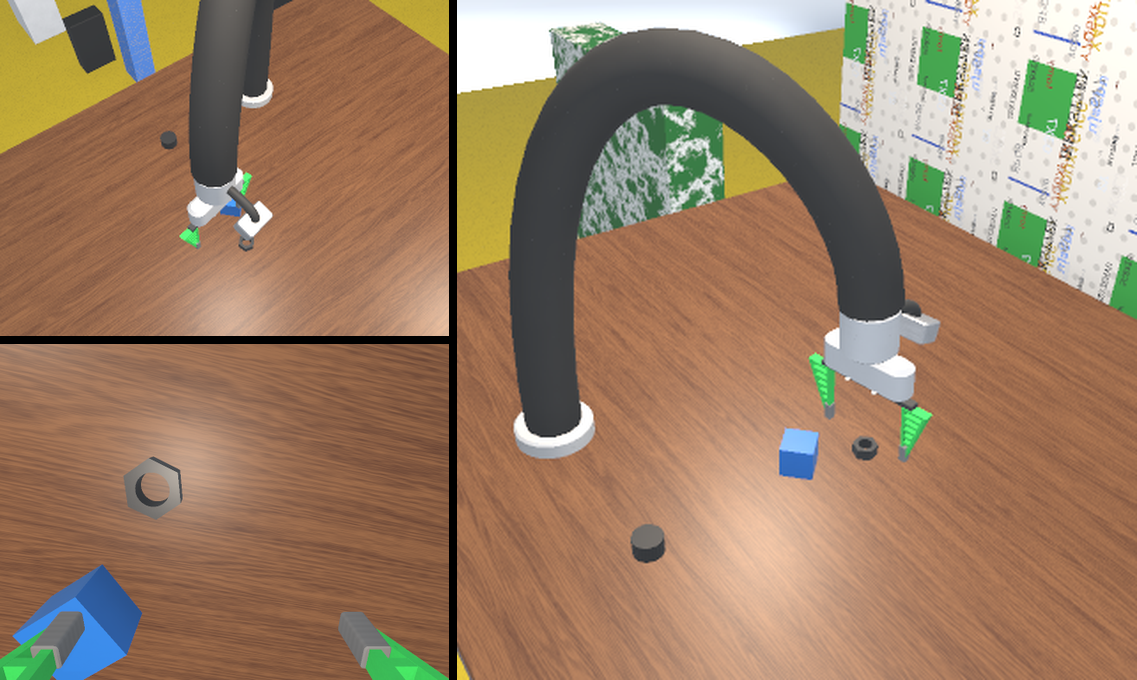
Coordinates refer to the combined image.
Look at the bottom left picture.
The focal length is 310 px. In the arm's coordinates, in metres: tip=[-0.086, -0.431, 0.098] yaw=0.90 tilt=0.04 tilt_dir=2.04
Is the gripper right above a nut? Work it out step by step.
Nut: at (142, 500)
Where the gripper would land: (210, 555)
Gap right in the image: about -0.035 m
Gap up in the image: about 0.034 m
Image right, in the arm's axes = (cos(yaw), sin(yaw)) = (cos(0.90), sin(0.90)) = (0.622, 0.783)
Image up, in the arm's axes = (-sin(yaw), cos(yaw)) = (-0.783, 0.622)
Move = gap right * image right + gap up * image up = -0.035 * (0.622, 0.783) + 0.034 * (-0.783, 0.622) = (-0.048, -0.006) m
Target = tip + move = (-0.086, -0.431) + (-0.048, -0.006) = (-0.134, -0.437) m
Distance to move = sqrt((-0.048)^2 + (-0.006)^2) = 0.048 m
Lined up (within 0.02 m)? 0.048 >= 0.02, so no
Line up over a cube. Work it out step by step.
Cube: at (101, 624)
Where the gripper would land: (210, 555)
Gap right in the image: about -0.051 m
Gap up in the image: about -0.020 m
Image right, in the arm's axes = (cos(yaw), sin(yaw)) = (cos(0.90), sin(0.90)) = (0.622, 0.783)
Image up, in the arm's axes = (-sin(yaw), cos(yaw)) = (-0.783, 0.622)
Move = gap right * image right + gap up * image up = -0.051 * (0.622, 0.783) + (-0.020) * (-0.783, 0.622) = (-0.016, -0.052) m
Target = tip + move = (-0.086, -0.431) + (-0.016, -0.052) = (-0.102, -0.483) m
Distance to move = sqrt((-0.016)^2 + (-0.052)^2) = 0.054 m
Lined up before the move (within 0.02 m)? 0.054 >= 0.02, so no
